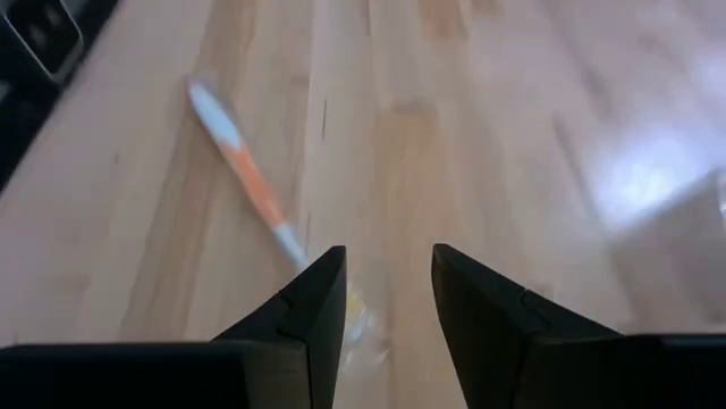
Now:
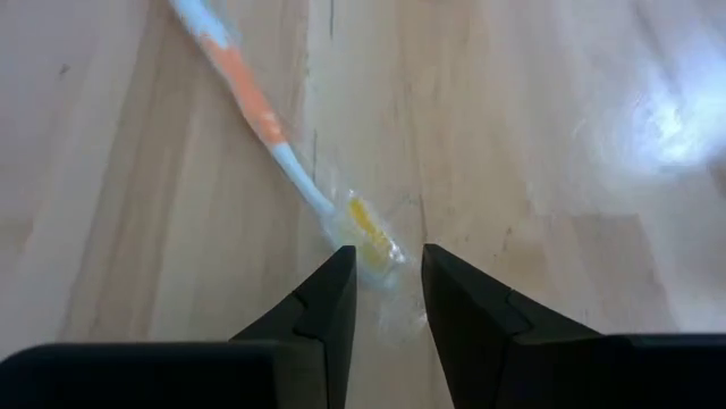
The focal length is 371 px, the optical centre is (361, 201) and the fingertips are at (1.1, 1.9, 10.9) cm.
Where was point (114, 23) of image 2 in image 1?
[155, 125]
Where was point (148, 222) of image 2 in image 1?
[178, 283]
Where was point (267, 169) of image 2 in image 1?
[269, 245]
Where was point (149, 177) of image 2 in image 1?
[179, 248]
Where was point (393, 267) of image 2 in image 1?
[361, 324]
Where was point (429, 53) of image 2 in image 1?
[397, 156]
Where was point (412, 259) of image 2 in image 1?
[376, 317]
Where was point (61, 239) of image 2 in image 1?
[110, 291]
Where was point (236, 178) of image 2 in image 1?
[245, 251]
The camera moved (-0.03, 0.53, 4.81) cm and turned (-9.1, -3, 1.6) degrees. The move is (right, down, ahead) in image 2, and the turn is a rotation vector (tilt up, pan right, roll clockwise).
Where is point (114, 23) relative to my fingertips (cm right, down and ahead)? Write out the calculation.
Same point in image 1: (155, 125)
Lens distortion: small
With the camera's turn undone = (155, 125) rotated by (9.1, 3, -1.6) degrees = (168, 70)
Parallax in x = 168 - 114 = 54 px
Pixels from centre = 168 - 361 = -193 px
Depth = (focal length · move right - pixels from centre · move ahead) / parallax = (371 · (-0.03) - (-193) · 4.81) / 54 = (-11.13 - (-928.33)) / 54 = 917.2 / 54 = 17.0 cm
Right of the camera ≈ -11.5 cm
Down from the camera ≈ -8.3 cm
Offset = (right, down, depth) - fingertips = (-11.5, -8.3, 17.0) - (1.1, 1.9, 10.9) = (-12.6, -10.2, 6.1) cm
Would the fingertips close on that exact spot? no
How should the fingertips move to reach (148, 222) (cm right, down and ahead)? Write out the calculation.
Same point in image 1: (178, 283)
Lens distortion: small
With the camera's turn undone = (178, 283) rotated by (9.1, 3, -1.6) degrees = (207, 226)
Parallax in x = 207 - 148 = 59 px
Pixels from centre = 207 - 361 = -154 px
Depth = (focal length · move right - pixels from centre · move ahead) / parallax = (371 · (-0.03) - (-154) · 4.81) / 59 = (-11.13 - (-740.74)) / 59 = 729.61 / 59 = 12.4 cm
Right of the camera = (x - centre x) · depth / focal length = (148 - 361) · 12.4 / 371 = -7.1 cm
Down from the camera = (y - centre y) · depth / focal length = (222 - 201) · 12.4 / 371 = 0.7 cm
Offset = (right, down, depth) - fingertips = (-7.1, 0.7, 12.4) - (1.1, 1.9, 10.9) = (-8.2, -1.2, 1.5) cm
Would the fingertips close on that exact spot? no
